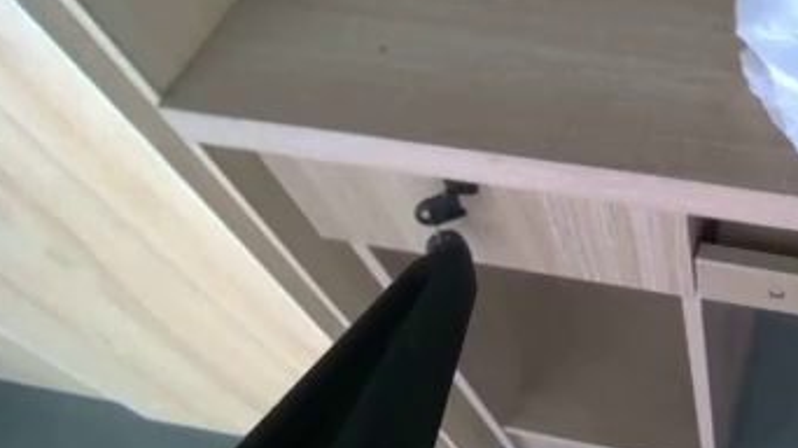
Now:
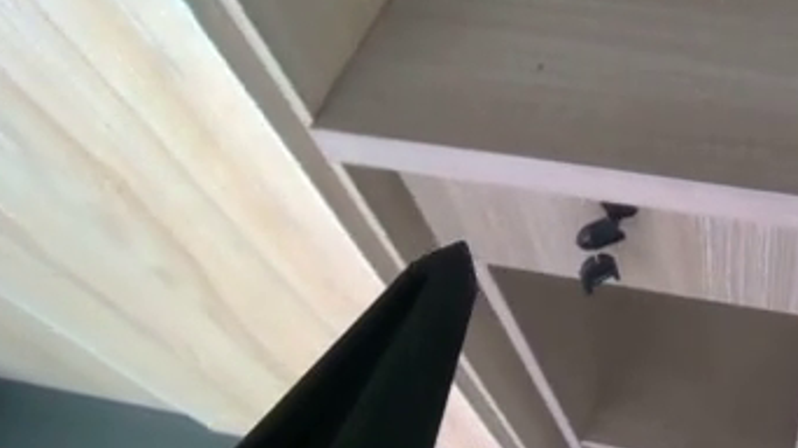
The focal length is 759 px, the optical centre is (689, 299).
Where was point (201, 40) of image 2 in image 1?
[25, 20]
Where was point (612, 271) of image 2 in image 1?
[461, 248]
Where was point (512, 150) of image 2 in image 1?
[344, 128]
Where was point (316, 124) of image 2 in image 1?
[163, 104]
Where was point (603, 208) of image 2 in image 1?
[444, 185]
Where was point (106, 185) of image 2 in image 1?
out of view
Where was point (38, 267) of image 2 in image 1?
out of view
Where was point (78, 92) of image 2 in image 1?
out of view
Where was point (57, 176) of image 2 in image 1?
out of view
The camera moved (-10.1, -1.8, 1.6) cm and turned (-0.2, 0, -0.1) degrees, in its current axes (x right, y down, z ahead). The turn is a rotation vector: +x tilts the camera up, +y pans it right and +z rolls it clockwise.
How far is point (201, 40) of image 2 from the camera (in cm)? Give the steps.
Match in image 1: (25, 20)
Lens distortion: too large to triangulate
Depth by eye ≈ 36.6 cm
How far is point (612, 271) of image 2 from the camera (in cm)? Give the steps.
Match in image 1: (461, 248)
Lens distortion: small
Without the rotation = (461, 248) rotated by (0.2, 0, 0.1) degrees = (461, 245)
Disparity in x = 461 - 612 = -151 px
Pixels from centre = 461 - 689 = -228 px
Depth = (focal length × move right - pixels from centre × move ahead) / disparity = (759 × (-10.1) - (-228) × 1.6) / (-151) = (-7665.9 - (-364.8)) / (-151) = -7301.1 / (-151) = 48.4 cm
